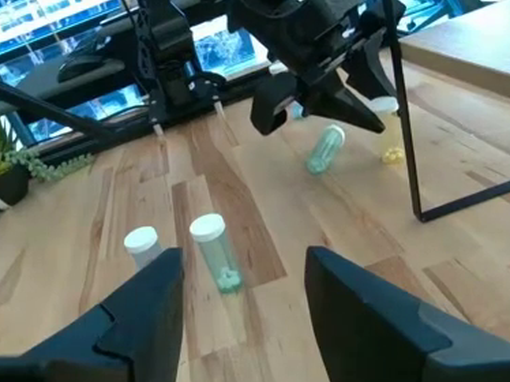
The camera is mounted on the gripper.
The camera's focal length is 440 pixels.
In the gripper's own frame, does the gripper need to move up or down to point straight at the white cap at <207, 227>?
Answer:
Down.
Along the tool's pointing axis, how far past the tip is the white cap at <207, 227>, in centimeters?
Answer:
20.5 centimetres.
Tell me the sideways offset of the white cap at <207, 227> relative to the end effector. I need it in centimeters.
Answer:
Left: 1.3 centimetres.
